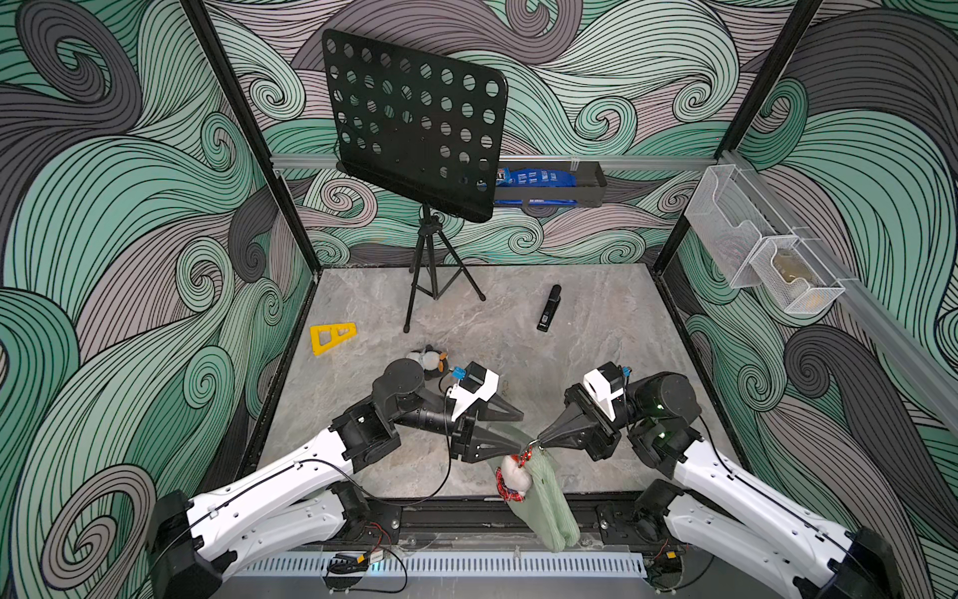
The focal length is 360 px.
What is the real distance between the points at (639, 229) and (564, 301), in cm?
34.1
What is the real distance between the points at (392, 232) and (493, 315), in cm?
43.1
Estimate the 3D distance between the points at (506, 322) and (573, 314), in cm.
20.8
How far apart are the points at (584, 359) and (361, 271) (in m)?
0.765
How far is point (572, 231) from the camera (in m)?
1.173
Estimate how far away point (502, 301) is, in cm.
114.3
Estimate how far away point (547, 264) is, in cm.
126.2
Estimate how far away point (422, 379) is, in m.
0.500
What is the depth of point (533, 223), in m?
1.158
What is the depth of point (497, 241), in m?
1.204
